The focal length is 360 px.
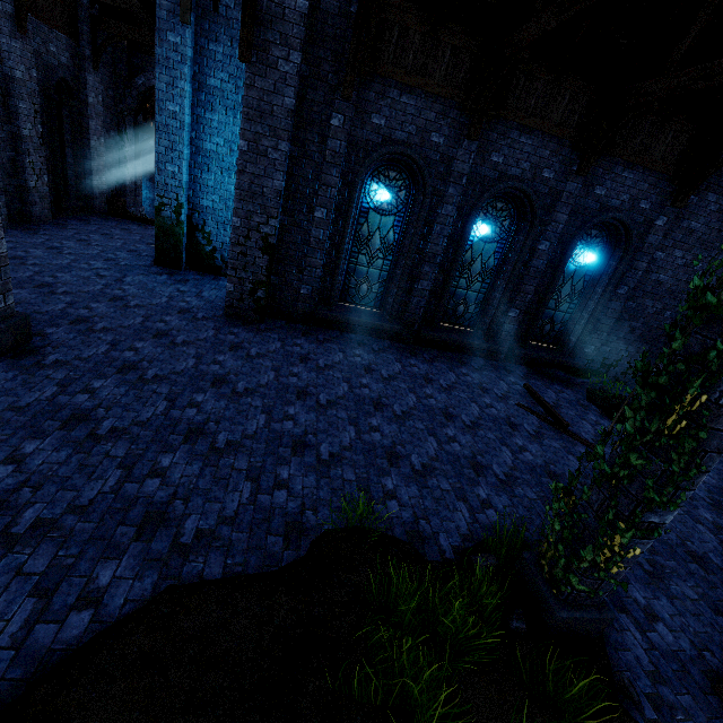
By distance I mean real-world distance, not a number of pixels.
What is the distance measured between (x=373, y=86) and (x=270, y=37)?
2.20 meters

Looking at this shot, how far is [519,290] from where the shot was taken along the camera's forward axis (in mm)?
10289

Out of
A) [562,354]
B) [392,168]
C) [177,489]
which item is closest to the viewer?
[177,489]

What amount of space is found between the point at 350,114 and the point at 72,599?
9.16 meters

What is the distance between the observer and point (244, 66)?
9742 millimetres

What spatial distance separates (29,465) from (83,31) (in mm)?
17026

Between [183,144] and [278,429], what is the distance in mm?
9175

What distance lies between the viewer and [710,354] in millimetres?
2660

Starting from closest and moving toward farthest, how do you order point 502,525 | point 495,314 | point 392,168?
point 502,525
point 392,168
point 495,314

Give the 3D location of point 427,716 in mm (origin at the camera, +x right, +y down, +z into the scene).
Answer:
(495, 2662, 2709)

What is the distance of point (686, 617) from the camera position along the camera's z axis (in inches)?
174

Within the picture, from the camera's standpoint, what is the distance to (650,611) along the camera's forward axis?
4367 millimetres

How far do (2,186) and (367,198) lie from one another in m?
11.4

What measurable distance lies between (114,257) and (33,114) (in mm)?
5247

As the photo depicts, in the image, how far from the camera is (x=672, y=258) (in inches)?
410

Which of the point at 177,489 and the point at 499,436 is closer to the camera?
the point at 177,489

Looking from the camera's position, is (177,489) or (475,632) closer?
(475,632)

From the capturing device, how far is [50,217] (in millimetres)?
12914

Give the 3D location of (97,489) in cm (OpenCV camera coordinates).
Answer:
(-294, 143, 402)

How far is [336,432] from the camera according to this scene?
6.03 meters

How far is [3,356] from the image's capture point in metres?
5.68

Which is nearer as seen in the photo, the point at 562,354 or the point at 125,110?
the point at 562,354

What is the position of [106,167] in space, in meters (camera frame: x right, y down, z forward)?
(-11.54, -8.78, 16.38)
